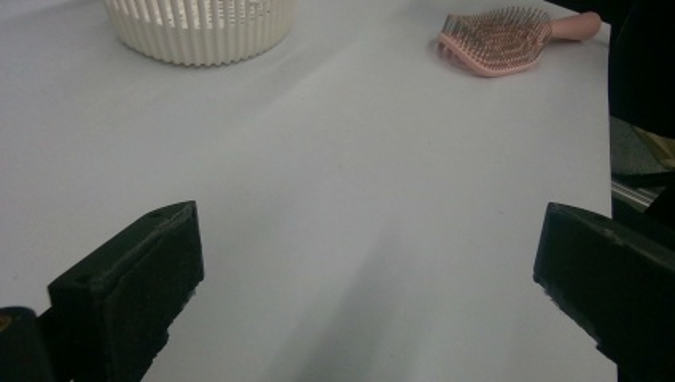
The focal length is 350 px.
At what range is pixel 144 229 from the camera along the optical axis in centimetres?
7.3

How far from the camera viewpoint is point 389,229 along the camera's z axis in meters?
0.196

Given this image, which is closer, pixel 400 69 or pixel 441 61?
pixel 400 69

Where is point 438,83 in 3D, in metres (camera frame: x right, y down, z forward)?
(0.088, -0.094, 0.302)

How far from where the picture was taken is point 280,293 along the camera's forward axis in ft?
0.533

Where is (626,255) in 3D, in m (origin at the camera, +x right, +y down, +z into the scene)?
(0.054, 0.012, 0.064)

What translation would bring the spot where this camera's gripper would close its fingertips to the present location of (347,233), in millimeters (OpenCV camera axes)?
(-4, 16, 76)

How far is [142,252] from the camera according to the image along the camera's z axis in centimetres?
6.7

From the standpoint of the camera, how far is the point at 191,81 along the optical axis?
247mm

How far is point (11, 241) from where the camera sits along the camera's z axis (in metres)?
0.157

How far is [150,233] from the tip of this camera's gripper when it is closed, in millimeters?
64

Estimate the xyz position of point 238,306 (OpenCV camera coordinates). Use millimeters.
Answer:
(-45, 52, 156)

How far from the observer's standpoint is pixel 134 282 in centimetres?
6.4

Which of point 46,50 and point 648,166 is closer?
point 46,50

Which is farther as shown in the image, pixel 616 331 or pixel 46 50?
pixel 46 50

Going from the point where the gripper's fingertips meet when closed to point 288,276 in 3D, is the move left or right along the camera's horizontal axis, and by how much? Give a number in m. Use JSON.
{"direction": "left", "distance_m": 0.033}

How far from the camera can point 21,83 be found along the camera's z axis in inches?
8.63

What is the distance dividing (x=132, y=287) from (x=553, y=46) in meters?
0.469

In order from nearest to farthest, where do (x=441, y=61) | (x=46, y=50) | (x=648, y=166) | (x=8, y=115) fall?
(x=8, y=115), (x=46, y=50), (x=441, y=61), (x=648, y=166)

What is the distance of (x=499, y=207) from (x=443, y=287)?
0.075 metres

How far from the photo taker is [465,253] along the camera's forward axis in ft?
0.636

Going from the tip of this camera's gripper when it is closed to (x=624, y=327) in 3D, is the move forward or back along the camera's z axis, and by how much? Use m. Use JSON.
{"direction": "back", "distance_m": 0.049}

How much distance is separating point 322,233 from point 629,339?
5.44 inches

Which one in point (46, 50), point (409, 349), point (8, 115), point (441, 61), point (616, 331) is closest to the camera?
point (616, 331)

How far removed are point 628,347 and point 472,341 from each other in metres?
0.108

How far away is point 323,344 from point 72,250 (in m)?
0.124

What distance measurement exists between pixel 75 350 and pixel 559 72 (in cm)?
43.0
